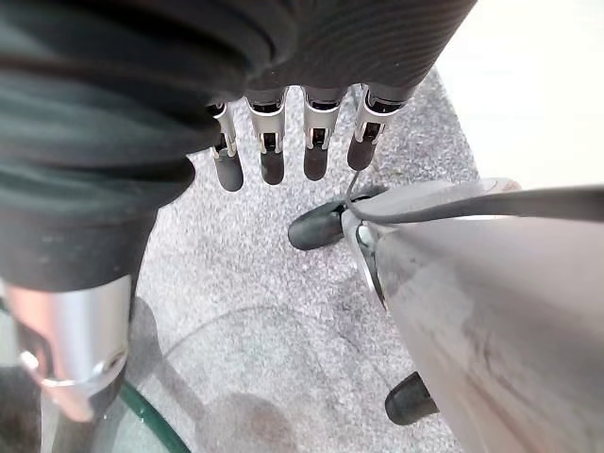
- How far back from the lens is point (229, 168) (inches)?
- Roughly 5.9 in.
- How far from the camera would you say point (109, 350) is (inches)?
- Roughly 2.5 in.
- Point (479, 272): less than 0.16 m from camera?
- Yes.
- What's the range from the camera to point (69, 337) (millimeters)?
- Roughly 56 mm.
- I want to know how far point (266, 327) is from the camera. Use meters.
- Roughly 0.583 m.
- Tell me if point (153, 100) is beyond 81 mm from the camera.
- No.
